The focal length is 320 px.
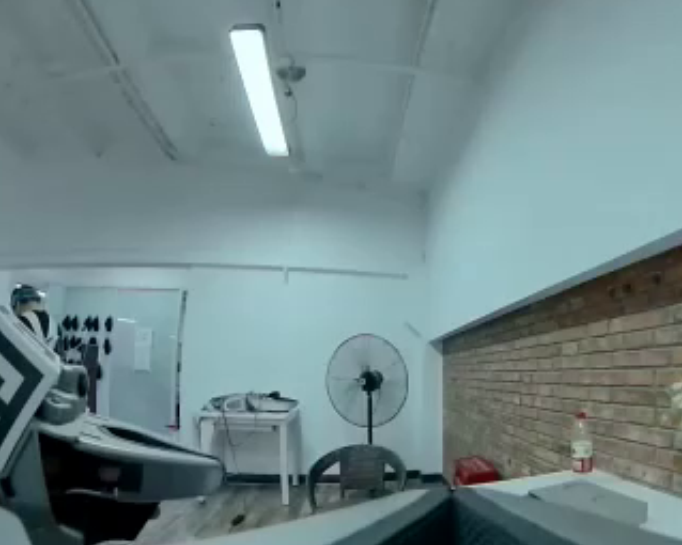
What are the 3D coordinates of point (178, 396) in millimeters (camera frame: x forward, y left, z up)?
(3144, 1670, -1147)

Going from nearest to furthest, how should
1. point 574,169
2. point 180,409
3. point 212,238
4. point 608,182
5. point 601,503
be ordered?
point 601,503
point 608,182
point 574,169
point 180,409
point 212,238

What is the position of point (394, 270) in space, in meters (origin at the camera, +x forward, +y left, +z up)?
(3.311, -0.533, 0.027)

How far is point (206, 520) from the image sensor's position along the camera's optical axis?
2.059 m

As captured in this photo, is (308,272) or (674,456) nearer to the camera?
(674,456)

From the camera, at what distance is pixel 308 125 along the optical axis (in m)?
2.965

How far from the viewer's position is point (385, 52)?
2.019 metres

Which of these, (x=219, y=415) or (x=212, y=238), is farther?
(x=212, y=238)

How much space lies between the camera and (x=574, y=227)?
2.821ft

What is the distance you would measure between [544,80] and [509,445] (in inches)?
70.36

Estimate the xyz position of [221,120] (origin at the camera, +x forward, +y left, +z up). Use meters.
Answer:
(3.123, 1.180, 1.421)

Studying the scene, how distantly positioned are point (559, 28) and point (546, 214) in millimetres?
823

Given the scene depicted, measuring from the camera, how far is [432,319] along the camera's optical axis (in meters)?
2.781

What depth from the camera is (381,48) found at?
1.993 metres

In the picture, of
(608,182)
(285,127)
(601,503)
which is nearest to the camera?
(601,503)

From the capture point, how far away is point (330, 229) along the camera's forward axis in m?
3.515

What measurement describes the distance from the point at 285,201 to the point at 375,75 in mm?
1702

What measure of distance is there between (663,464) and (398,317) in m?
2.725

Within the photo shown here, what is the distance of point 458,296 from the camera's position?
2.074 meters

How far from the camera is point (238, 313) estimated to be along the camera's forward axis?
3.345 m

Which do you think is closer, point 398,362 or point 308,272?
point 398,362

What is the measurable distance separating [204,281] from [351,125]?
6.854ft

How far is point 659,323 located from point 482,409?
57.17 inches
